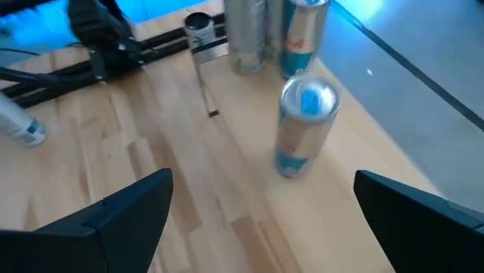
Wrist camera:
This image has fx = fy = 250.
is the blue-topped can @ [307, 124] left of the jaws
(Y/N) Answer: N.
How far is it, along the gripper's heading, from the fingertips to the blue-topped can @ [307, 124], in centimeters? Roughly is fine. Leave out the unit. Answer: 11
